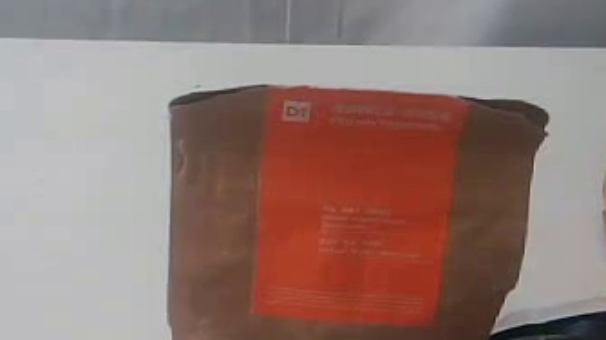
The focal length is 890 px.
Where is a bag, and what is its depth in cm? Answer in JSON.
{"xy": [350, 221], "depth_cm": 30.1}
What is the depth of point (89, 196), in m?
0.54
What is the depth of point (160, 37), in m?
0.78
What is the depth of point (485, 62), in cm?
72.2
